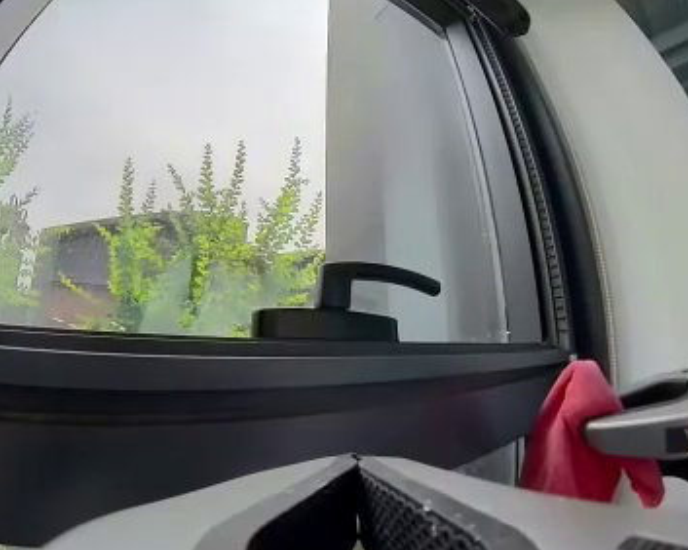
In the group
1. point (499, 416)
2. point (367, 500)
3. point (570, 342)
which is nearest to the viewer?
point (367, 500)

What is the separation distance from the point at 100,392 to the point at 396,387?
155mm

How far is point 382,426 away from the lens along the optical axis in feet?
0.538

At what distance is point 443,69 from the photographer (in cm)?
60.4

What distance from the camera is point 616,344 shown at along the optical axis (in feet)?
1.071

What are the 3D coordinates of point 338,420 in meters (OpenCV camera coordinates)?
(-0.004, 0.080, 0.149)

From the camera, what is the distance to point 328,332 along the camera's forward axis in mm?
199

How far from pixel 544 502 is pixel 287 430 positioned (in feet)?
0.384

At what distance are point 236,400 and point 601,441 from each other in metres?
0.237

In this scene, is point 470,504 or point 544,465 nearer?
point 470,504

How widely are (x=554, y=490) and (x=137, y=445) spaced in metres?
0.275

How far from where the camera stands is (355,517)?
0.088m

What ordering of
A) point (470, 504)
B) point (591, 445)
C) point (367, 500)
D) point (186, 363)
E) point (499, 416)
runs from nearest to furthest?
point (470, 504) → point (367, 500) → point (186, 363) → point (591, 445) → point (499, 416)

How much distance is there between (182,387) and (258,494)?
0.192 ft

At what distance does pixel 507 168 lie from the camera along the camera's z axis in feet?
1.439

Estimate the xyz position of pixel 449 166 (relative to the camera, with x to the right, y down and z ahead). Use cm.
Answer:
(20.2, -21.4, 54.4)

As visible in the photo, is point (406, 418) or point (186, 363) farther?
point (406, 418)

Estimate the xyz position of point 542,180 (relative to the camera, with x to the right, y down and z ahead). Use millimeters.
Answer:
(308, -155, 403)

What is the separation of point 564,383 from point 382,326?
0.153 m

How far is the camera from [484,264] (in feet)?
1.525

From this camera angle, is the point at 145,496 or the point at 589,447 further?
the point at 589,447

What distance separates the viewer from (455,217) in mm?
523

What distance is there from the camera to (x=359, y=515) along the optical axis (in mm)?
87
